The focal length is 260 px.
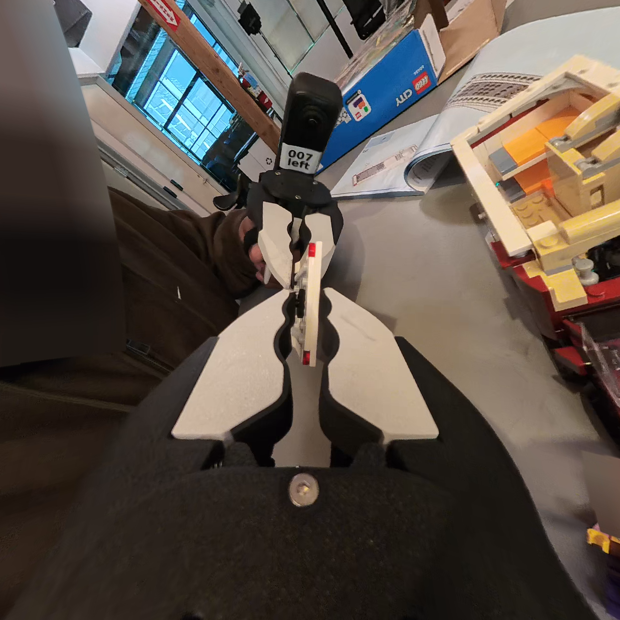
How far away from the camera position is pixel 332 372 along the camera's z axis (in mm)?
80

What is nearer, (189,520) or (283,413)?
(189,520)

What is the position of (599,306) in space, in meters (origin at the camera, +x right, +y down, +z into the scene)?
(0.113, -0.001, 0.101)

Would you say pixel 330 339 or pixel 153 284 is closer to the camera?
pixel 330 339

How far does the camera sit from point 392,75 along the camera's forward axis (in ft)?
1.23

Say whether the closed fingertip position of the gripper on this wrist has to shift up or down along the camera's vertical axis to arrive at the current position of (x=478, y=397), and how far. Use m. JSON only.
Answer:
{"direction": "down", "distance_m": 0.058}

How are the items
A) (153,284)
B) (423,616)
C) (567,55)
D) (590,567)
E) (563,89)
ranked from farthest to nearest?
(153,284)
(567,55)
(563,89)
(590,567)
(423,616)

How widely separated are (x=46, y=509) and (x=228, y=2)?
7034 mm

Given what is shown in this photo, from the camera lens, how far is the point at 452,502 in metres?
0.05

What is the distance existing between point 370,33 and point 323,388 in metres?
4.89

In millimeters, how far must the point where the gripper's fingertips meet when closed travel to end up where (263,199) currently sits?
142

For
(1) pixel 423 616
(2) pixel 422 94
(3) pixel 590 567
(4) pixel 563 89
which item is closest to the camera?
(1) pixel 423 616

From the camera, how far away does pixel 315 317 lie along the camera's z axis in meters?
0.13

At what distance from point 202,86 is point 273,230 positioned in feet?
18.51

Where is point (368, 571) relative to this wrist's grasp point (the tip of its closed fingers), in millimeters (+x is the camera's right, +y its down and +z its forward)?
(10, 49, -104)

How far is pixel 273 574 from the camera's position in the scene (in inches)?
1.57

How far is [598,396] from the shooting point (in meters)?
0.10

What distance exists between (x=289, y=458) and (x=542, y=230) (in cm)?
21.8

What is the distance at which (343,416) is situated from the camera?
0.224 ft

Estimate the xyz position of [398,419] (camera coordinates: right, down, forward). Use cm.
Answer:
(2.3, 2.8, 6.7)

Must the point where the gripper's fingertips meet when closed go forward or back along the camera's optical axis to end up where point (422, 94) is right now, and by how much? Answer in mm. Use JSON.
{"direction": "forward", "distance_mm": 242}

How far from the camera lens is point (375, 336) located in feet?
0.31

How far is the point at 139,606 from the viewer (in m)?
0.04

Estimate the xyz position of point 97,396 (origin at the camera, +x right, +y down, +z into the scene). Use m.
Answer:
(-0.205, 0.083, 0.250)

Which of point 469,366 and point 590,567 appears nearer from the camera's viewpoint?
point 590,567

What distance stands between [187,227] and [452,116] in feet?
1.35

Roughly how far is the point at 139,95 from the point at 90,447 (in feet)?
18.19
